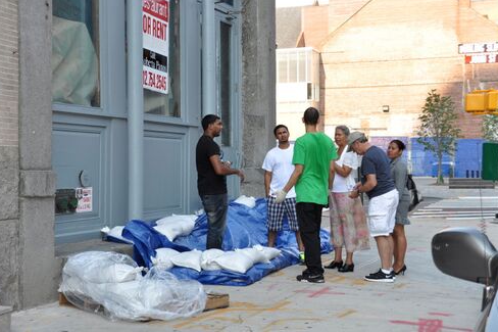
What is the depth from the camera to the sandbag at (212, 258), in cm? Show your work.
Edges: (202, 254), (223, 253)
Real size across the line of sight ≈ 25.2 cm
Size in pixels = √((223 − 202)² + (254 − 253)²) = 21 px
Focal length ≈ 710 px
Depth = focal length × real size / size in pixels = 710 × 25.2 / 21 = 852.0 cm
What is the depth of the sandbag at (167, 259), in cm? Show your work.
Edges: (169, 248), (159, 268)
Real size across the line of sight ≈ 25.7 cm
Size in pixels = √((169 − 159)² + (268 − 248)²) = 22 px
Depth = focal length × real size / size in pixels = 710 × 25.7 / 22 = 829.4 cm
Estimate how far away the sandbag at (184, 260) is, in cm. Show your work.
Edges: (171, 259), (201, 266)
Real size across the line of sight ≈ 35.3 cm
Size in pixels = √((201 − 171)² + (266 − 259)²) = 31 px
Depth = focal length × real size / size in pixels = 710 × 35.3 / 31 = 808.5 cm
